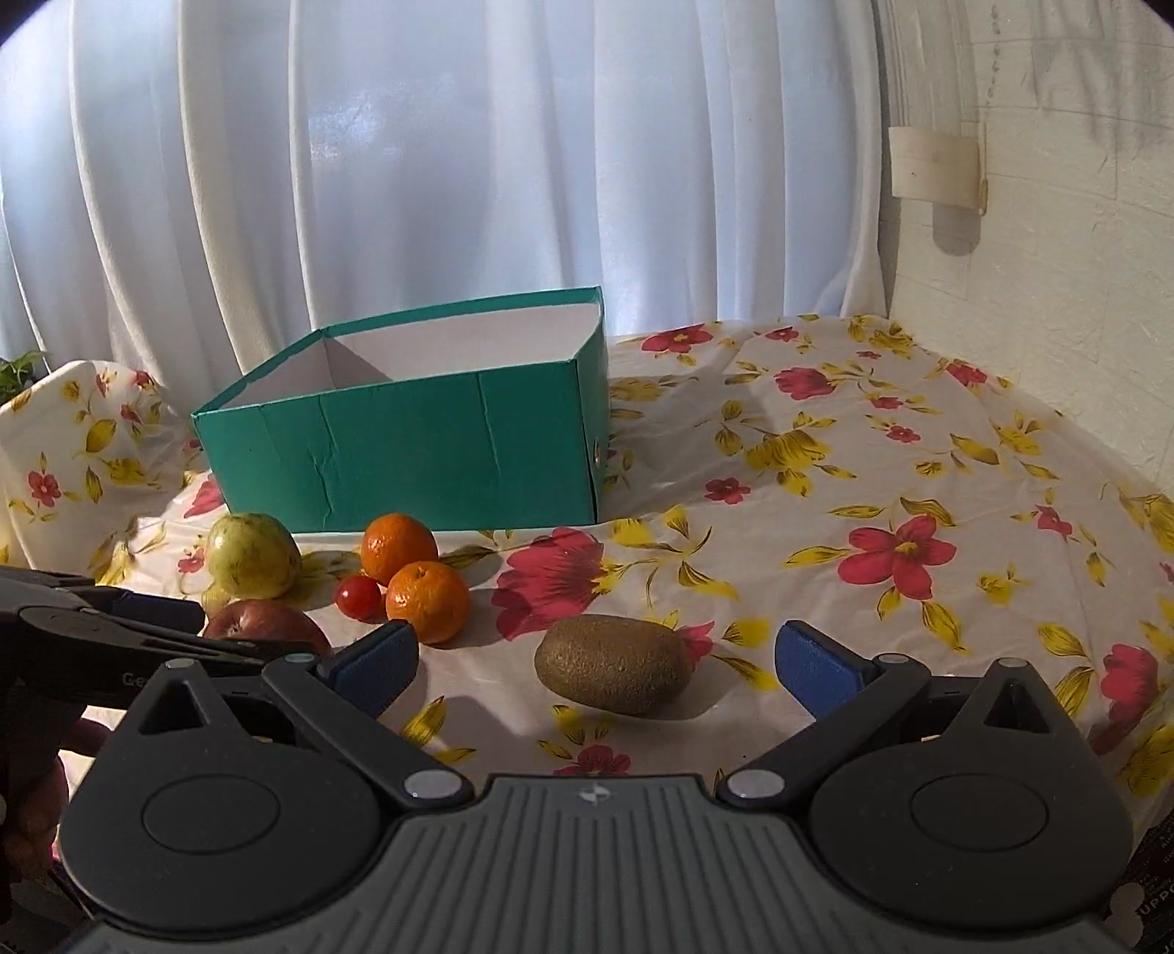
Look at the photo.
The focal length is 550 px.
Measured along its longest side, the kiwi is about 6 centimetres.
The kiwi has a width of 4 centimetres.
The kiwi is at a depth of 21 centimetres.
